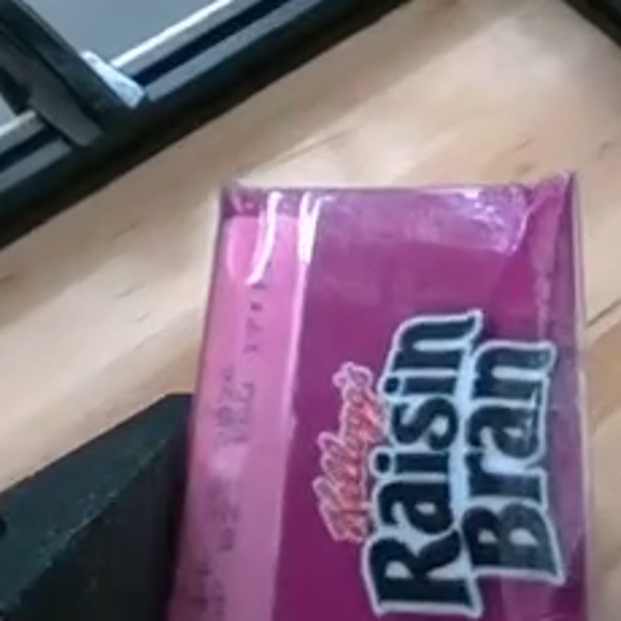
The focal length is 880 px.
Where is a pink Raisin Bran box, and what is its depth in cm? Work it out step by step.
Location: (392, 468)
Edges: (193, 469), (584, 469)
Span in the image = 584 − 193 = 391 px
Real span ≈ 4.1 cm
Distance = focal length × real span / span in the image = 880 × 4.1 / 391 = 9.2 cm
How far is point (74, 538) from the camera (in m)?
0.068
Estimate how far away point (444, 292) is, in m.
0.099
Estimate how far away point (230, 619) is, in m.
0.088
